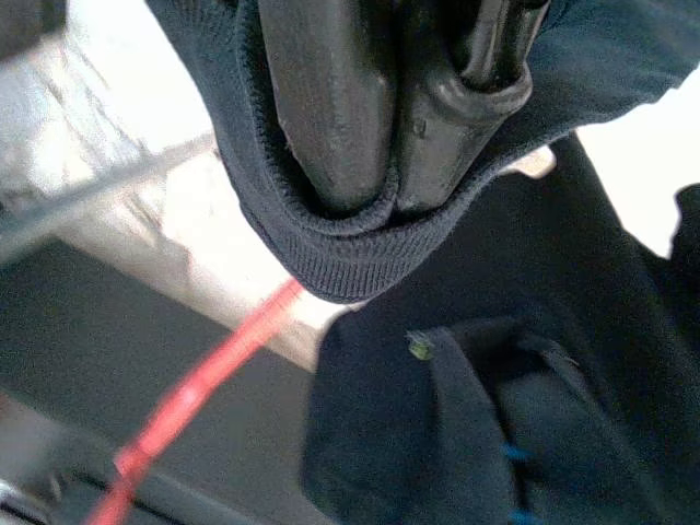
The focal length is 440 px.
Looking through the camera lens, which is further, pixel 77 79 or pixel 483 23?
pixel 77 79

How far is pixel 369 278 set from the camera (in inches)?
3.42

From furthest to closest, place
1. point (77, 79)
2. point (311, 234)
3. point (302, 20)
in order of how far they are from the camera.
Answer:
1. point (77, 79)
2. point (311, 234)
3. point (302, 20)

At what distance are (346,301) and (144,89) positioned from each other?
95.9 cm

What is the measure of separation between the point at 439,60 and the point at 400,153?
14mm

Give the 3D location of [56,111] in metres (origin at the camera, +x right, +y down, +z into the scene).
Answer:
(-0.645, -0.347, 0.934)

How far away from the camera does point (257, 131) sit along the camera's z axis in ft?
0.227

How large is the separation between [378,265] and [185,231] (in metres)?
0.979

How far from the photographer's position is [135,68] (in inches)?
33.99

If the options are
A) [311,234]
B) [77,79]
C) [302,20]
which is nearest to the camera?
[302,20]

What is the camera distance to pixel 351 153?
2.47 inches

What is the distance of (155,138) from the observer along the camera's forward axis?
0.914 metres

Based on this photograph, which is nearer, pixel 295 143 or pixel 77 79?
pixel 295 143

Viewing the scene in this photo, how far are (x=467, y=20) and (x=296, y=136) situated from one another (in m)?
0.028

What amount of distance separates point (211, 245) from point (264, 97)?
963 millimetres

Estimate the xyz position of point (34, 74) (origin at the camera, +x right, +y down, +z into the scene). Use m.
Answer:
(-0.676, -0.415, 0.911)

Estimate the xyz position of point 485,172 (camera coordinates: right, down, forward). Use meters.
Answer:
(0.022, -0.016, 0.073)

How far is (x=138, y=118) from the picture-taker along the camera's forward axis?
2.965ft

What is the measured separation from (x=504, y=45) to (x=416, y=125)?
15 millimetres

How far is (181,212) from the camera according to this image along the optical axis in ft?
3.148

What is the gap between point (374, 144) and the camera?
63 millimetres

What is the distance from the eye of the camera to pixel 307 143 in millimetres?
64
